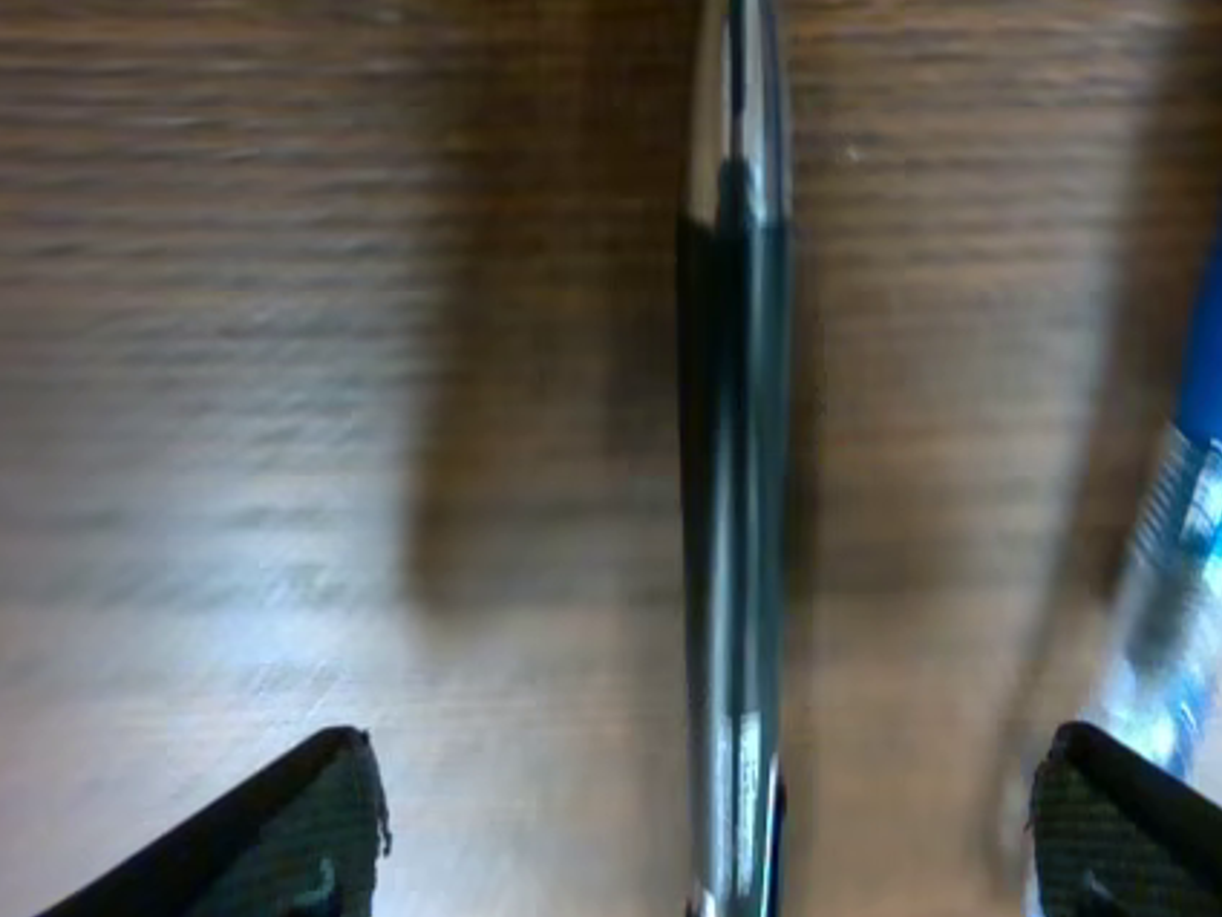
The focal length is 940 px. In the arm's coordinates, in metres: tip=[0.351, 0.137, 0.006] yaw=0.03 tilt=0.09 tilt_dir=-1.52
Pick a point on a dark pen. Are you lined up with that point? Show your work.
Dark pen: at (736, 200)
Where the gripper would land: (716, 665)
Gap right in the picture ≈ 0.002 m
Gap up in the picture ≈ 0.058 m
Picture right, in the arm's axes = (cos(yaw), sin(yaw)) = (cos(0.03), sin(0.03)) = (1.000, 0.030)
Picture up, in the arm's axes = (-sin(yaw), cos(yaw)) = (-0.030, 1.000)
Move = gap right × picture right + gap up × picture up = 0.002 × (1.000, 0.030) + 0.058 × (-0.030, 1.000) = (0.000, 0.058) m
Goal = tip + move = (0.351, 0.137) + (0.000, 0.058) = (0.351, 0.195) m
Distance to move = √(0.000² + 0.058²) = 0.058 m
Lined up (within 0.02 m)? 0.058 ≥ 0.02, so no
